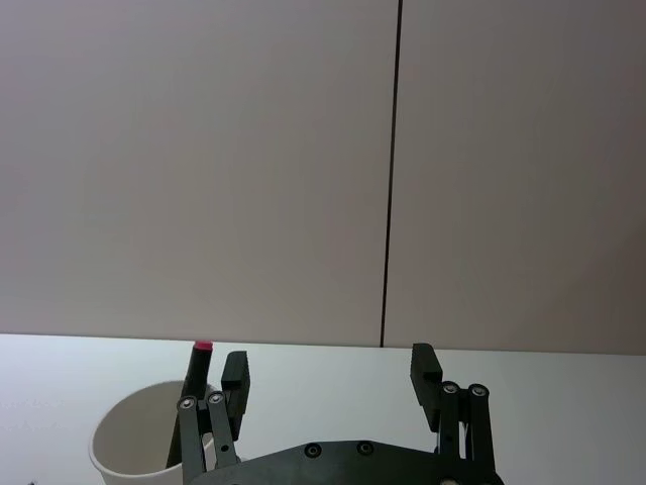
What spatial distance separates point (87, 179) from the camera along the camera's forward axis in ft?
1.633

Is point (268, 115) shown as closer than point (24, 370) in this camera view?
Yes

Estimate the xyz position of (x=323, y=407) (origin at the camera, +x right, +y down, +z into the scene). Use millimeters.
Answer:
(3, 186, 448)

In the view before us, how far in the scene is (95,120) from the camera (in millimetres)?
472

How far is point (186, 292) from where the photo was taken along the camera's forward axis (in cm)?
54.1

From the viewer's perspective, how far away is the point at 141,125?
0.469 meters

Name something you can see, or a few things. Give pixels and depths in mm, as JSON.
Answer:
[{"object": "pen holder", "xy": [127, 439], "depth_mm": 291}]

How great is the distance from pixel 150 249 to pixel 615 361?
2.037 feet

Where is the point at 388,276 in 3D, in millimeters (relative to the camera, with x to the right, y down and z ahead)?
(85, 42, 505)

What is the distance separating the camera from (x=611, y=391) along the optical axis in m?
0.464

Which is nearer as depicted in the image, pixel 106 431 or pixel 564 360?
pixel 106 431

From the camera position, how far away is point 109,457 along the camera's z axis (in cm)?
27.0

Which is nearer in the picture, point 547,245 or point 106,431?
point 106,431

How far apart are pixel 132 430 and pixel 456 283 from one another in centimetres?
38.4

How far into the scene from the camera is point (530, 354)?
52.3 cm

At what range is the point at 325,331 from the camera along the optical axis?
0.541 meters

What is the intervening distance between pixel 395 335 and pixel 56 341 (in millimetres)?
483

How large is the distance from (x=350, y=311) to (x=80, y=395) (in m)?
0.344
